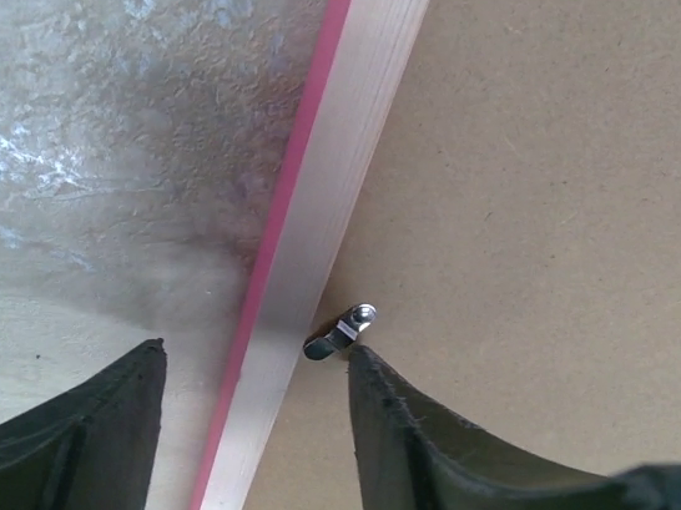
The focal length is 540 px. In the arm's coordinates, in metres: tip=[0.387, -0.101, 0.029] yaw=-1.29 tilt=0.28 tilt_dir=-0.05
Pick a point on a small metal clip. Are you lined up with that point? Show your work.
Small metal clip: at (334, 336)
Going straight down, the gripper lands at: (256, 339)
Offset right in the image ≈ 0.023 m
Offset up in the image ≈ -0.001 m
Image right, in the arm's axes = (cos(yaw), sin(yaw)) = (cos(-1.29), sin(-1.29)) = (0.277, -0.961)
Image up, in the arm's axes = (-sin(yaw), cos(yaw)) = (0.961, 0.277)
Move = offset right × image right + offset up × image up = 0.023 × (0.277, -0.961) + (-0.001) × (0.961, 0.277) = (0.005, -0.022) m
Goal = tip + move = (0.387, -0.101) + (0.005, -0.022) = (0.392, -0.123) m
Length of the move = √(0.005² + (-0.022)²) = 0.023 m
Lined up (within 0.02 m)? 0.023 ≥ 0.02, so no
